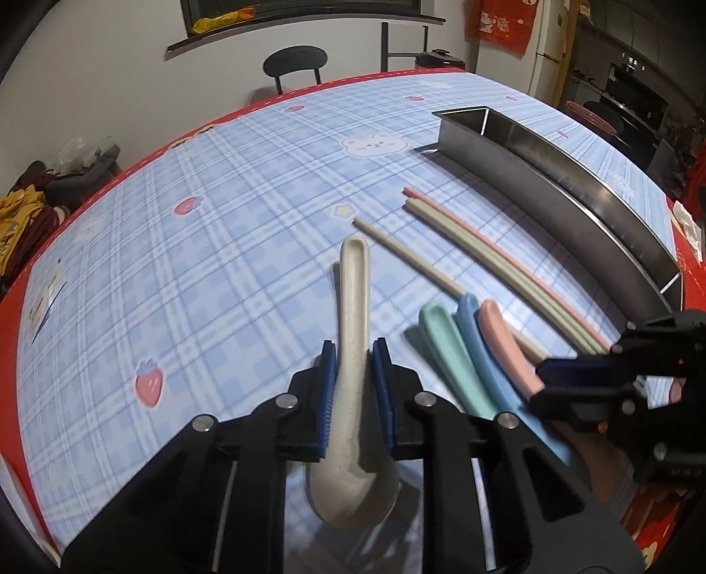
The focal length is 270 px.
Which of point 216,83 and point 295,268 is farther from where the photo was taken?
point 216,83

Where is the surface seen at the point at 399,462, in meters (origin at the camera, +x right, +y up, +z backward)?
(0.020, -0.079, -0.101)

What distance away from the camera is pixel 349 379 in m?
0.119

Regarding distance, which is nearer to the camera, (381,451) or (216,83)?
(381,451)

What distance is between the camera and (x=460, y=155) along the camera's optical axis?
22.1cm

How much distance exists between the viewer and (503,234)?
0.176 m

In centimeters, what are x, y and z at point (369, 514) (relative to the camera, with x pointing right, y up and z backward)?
(0.7, -9.7, -8.4)

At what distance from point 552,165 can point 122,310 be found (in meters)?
0.407

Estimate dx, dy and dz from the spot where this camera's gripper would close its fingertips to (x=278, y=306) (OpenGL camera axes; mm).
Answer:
(-41, 22, -18)

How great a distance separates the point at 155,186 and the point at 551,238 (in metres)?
0.400

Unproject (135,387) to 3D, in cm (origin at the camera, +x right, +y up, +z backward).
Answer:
(-13.3, -6.4, -11.7)

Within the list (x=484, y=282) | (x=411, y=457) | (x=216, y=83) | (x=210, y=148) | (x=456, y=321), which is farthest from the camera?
(x=216, y=83)

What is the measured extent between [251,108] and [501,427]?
1.581ft

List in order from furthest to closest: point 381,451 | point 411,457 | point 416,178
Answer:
point 416,178 > point 381,451 > point 411,457

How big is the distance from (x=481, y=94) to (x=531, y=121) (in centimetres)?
12.4

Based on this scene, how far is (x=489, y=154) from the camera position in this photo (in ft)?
0.620

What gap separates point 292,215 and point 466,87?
506 mm

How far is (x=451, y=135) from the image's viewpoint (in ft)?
0.702

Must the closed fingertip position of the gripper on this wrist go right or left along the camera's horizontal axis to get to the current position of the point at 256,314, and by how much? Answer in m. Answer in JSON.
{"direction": "left", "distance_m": 0.054}

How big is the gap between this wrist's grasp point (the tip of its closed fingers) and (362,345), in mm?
7

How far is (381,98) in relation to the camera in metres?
0.344

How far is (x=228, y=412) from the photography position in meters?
0.114

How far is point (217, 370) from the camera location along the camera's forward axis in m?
0.127

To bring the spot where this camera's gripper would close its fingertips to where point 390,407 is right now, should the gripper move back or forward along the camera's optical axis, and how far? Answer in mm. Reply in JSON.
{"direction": "back", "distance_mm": 52}

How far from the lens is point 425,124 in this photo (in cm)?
28.3

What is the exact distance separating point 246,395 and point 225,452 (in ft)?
0.200
